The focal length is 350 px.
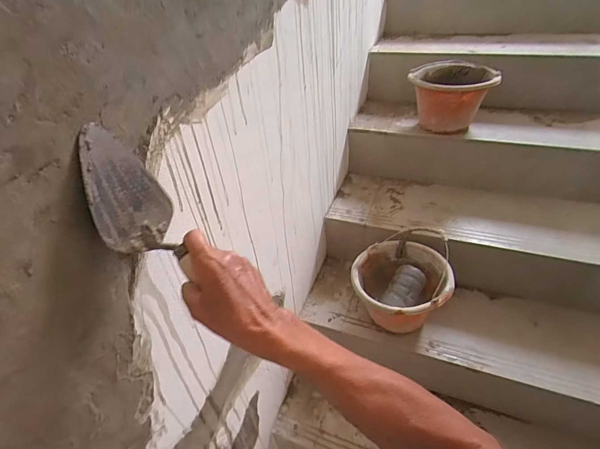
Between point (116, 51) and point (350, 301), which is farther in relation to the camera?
point (350, 301)

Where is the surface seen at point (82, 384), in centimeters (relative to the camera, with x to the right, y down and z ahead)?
(-22.9, 16.9, 36.7)

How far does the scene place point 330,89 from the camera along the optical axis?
3.058 feet

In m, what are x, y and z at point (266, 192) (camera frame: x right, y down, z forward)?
(-0.066, -0.064, 0.695)

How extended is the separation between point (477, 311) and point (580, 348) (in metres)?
0.264

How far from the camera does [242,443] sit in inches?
30.91

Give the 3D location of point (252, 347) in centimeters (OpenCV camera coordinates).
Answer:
(-4.6, 12.1, 34.0)

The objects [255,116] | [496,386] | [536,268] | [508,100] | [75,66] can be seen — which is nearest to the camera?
[75,66]

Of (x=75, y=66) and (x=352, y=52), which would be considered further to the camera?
(x=352, y=52)

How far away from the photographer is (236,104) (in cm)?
54.3

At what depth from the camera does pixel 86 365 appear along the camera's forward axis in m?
0.368

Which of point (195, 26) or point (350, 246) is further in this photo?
point (350, 246)

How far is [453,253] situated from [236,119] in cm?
101.8

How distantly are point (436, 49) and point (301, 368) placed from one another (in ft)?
4.013

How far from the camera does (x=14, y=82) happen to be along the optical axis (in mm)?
263

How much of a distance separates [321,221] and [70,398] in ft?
2.572

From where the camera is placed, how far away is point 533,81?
108.3cm

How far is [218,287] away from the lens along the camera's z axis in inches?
13.42

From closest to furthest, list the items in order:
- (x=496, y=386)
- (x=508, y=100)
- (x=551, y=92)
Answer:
1. (x=496, y=386)
2. (x=551, y=92)
3. (x=508, y=100)

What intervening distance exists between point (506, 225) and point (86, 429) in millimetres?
1122

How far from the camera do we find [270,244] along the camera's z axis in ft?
2.459

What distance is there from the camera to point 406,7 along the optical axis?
131.2 cm

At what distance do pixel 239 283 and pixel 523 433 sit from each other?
39.02 inches
